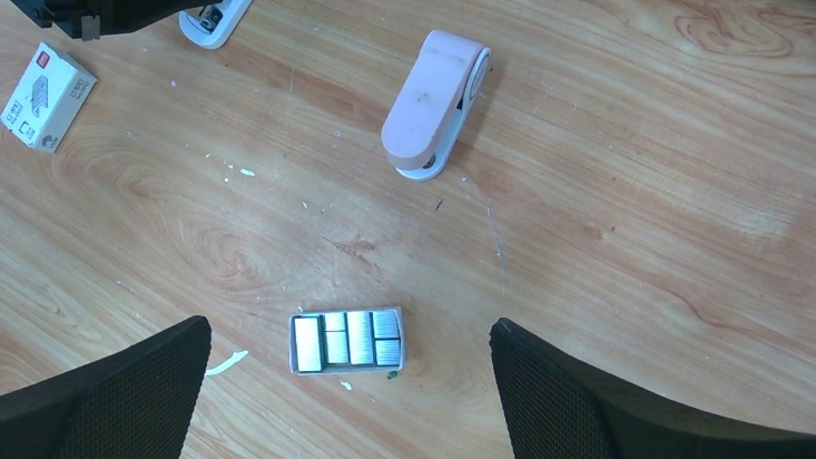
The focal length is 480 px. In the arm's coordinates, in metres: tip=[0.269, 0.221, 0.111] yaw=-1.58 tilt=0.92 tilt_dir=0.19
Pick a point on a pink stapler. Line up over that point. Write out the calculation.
Pink stapler: pixel (422, 127)
Going straight down, the gripper lands at: (400, 308)
Error right in the picture ≈ 0.016 m
Error up in the picture ≈ 0.077 m
Picture right, in the arm's axes = (cos(yaw), sin(yaw)) = (cos(-1.58), sin(-1.58)) = (-0.009, -1.000)
Picture up, in the arm's axes = (-sin(yaw), cos(yaw)) = (1.000, -0.009)
Move = error right × picture right + error up × picture up = 0.016 × (-0.009, -1.000) + 0.077 × (1.000, -0.009) = (0.077, -0.017) m
New position = tip + move = (0.269, 0.221) + (0.077, -0.017) = (0.346, 0.204) m
Distance to move = √(0.077² + (-0.017)²) = 0.079 m
Lined up before moving (within 0.02 m)? 0.079 ≥ 0.02, so no
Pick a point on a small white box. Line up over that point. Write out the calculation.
Small white box: pixel (55, 84)
Going straight down, the gripper lands at: (400, 308)
Error right in the picture ≈ -0.197 m
Error up in the picture ≈ 0.125 m
Picture right, in the arm's axes = (cos(yaw), sin(yaw)) = (cos(-1.58), sin(-1.58)) = (-0.009, -1.000)
Picture up, in the arm's axes = (-sin(yaw), cos(yaw)) = (1.000, -0.009)
Move = error right × picture right + error up × picture up = -0.197 × (-0.009, -1.000) + 0.125 × (1.000, -0.009) = (0.127, 0.196) m
New position = tip + move = (0.269, 0.221) + (0.127, 0.196) = (0.396, 0.417) m
Distance to move = √(0.127² + 0.196²) = 0.234 m
Lined up before moving (within 0.02 m)? 0.234 ≥ 0.02, so no
